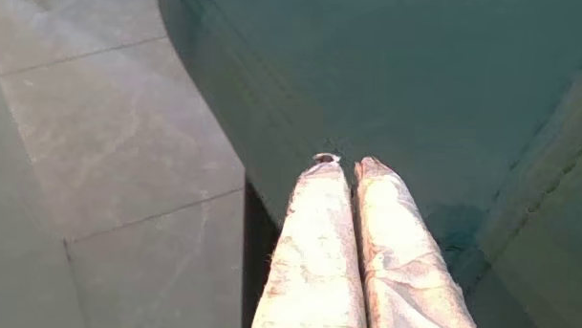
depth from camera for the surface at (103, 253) The surface at (103, 253) sits 98.2 centimetres from the camera.
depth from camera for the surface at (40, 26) The surface at (40, 26) sits 154.5 centimetres from the camera.
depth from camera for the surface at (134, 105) The surface at (134, 105) sits 130.0 centimetres from the camera.
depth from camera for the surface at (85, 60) The surface at (85, 60) sits 143.5 centimetres from the camera.
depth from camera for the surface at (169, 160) The surface at (169, 160) sits 116.2 centimetres from the camera.
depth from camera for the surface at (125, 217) The surface at (125, 217) sits 104.5 centimetres from the camera.
